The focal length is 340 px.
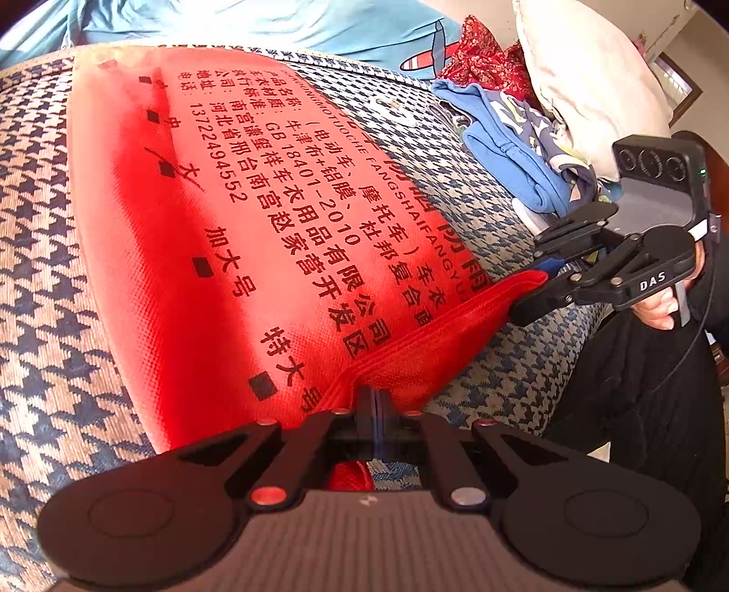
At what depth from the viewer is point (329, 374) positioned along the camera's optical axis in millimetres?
171

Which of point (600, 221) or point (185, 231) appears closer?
point (185, 231)

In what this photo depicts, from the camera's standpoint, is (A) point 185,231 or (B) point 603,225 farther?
(B) point 603,225

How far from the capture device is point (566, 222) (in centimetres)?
24.7

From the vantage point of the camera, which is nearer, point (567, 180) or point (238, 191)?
point (238, 191)

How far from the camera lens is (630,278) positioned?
162 mm

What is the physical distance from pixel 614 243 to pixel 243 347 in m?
0.260

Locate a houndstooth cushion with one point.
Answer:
[46,273]

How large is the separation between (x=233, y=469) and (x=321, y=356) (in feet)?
0.350

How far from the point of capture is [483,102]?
0.434m

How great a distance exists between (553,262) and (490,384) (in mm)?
102

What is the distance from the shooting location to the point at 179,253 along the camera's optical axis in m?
0.147

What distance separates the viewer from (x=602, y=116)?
0.363 meters

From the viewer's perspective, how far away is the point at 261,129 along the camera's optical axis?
209mm

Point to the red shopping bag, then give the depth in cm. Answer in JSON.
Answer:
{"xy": [255, 218], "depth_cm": 18.4}

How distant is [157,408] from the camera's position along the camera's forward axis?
4.37 inches

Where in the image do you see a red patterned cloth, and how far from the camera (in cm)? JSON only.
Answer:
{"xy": [482, 59], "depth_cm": 53.6}

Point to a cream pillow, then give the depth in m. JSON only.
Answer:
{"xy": [587, 68], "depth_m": 0.338}

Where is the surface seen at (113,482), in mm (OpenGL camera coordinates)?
(-54, -33, -52)

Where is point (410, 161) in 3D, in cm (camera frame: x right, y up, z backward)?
(4.4, 17.6, -34.0)

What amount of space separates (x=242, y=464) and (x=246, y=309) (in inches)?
4.11
